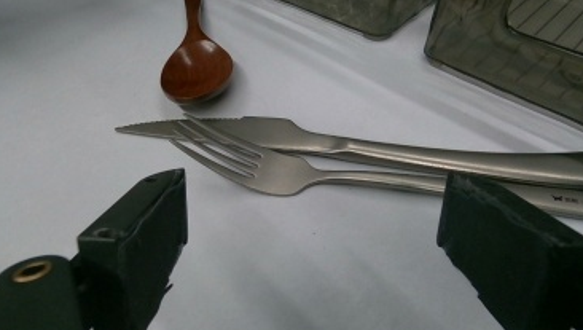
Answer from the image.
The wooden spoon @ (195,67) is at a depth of 19 cm.
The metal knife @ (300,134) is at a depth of 17 cm.
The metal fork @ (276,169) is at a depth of 16 cm.
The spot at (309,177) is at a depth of 15 cm.
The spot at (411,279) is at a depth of 12 cm.
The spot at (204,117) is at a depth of 19 cm.
